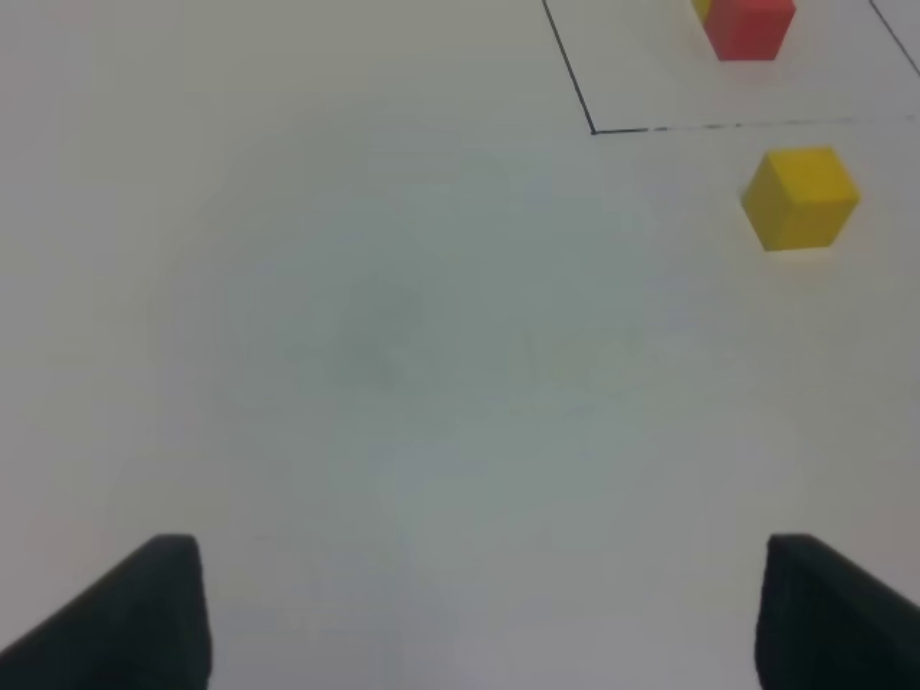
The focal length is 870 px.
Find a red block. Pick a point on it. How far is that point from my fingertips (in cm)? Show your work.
Where the fingertips would meet: at (491, 562), depth: about 12.4 cm
Red block: at (745, 29), depth: about 57.7 cm
Ahead = object depth - fingertip depth = 57.7 - 12.4 = 45.3 cm
Right of the fingertips: about 17.8 cm
Down from the fingertips: about -24.1 cm
Total distance = sqrt(ahead^2 + right^2 + down^2) = sqrt(45.3^2 + 17.8^2 + (-24.1)^2) = 54.3 cm
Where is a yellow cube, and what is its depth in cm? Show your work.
Position in the image: (799, 200)
Opposite edges: (742, 202), (858, 194)
Size in pixels = sqrt((858 - 742)^2 + (202 - 194)^2) = 116 px
Physical size: about 6.3 cm
Depth = focal length * physical size / size in pixels = 870 * 6.3 / 116 = 47.2 cm
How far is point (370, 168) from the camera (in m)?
0.504
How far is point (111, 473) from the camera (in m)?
0.373
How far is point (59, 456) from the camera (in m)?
0.376
